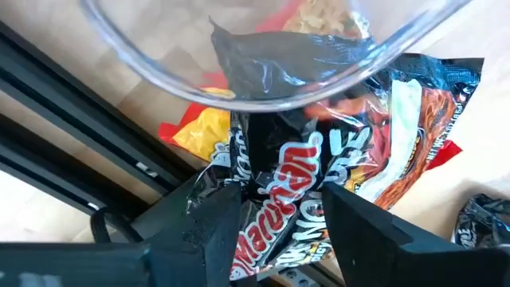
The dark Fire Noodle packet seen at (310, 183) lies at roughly 4 inches from the camera.
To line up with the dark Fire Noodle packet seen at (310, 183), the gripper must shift right.
